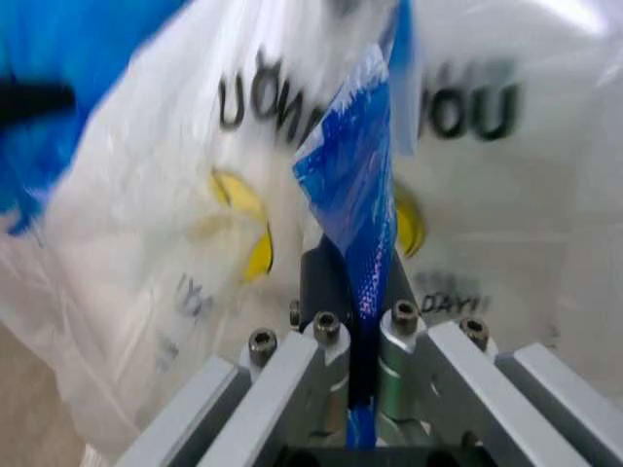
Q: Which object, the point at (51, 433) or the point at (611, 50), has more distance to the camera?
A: the point at (51, 433)
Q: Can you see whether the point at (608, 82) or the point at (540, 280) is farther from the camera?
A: the point at (540, 280)
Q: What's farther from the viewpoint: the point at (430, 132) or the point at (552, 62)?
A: the point at (430, 132)
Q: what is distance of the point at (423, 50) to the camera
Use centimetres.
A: 23.2 centimetres
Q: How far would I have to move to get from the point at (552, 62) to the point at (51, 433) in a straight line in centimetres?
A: 96.6 centimetres
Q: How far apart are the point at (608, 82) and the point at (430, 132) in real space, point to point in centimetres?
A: 10.6 centimetres
